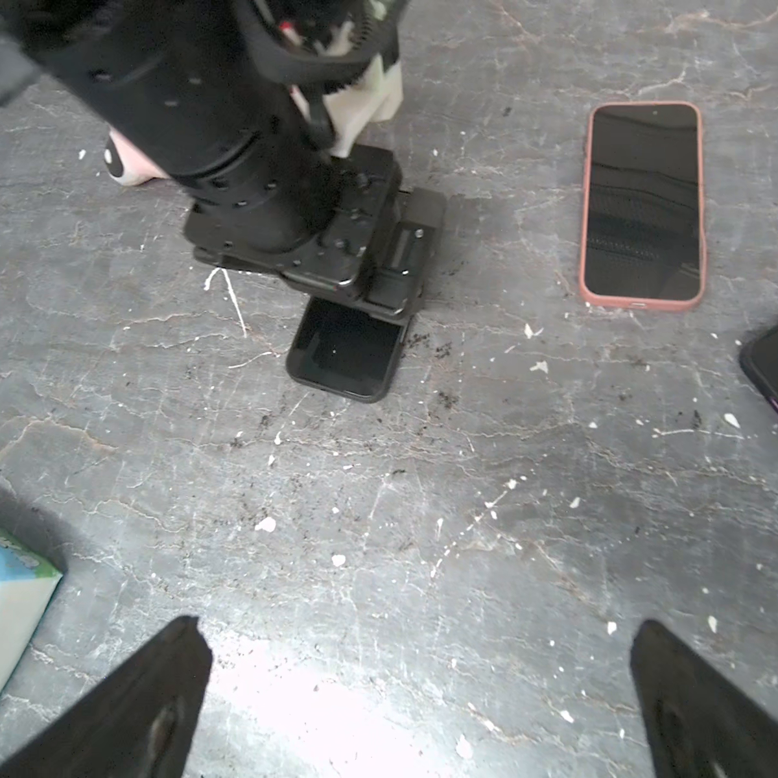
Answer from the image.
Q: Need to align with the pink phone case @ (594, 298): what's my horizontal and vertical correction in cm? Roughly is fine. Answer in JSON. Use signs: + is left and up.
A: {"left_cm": -11, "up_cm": 1}
